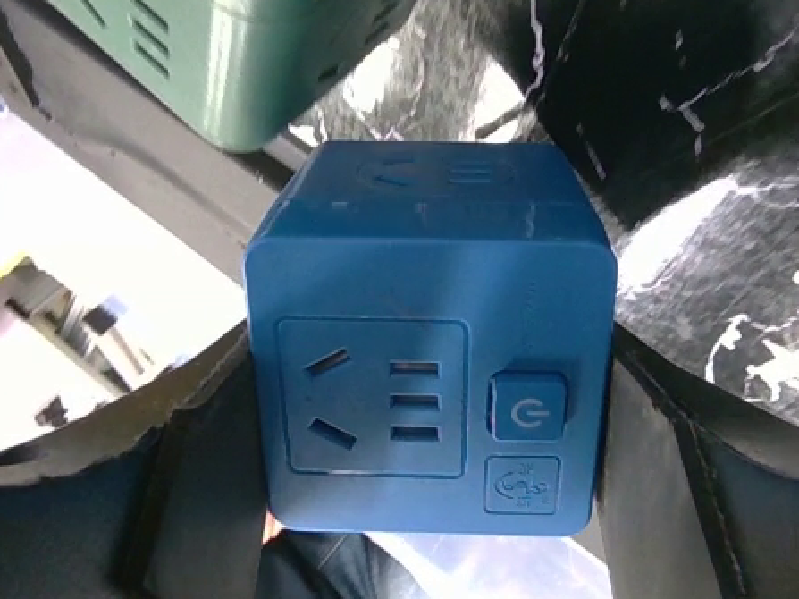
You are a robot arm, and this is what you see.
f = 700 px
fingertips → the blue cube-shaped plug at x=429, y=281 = 5 centimetres
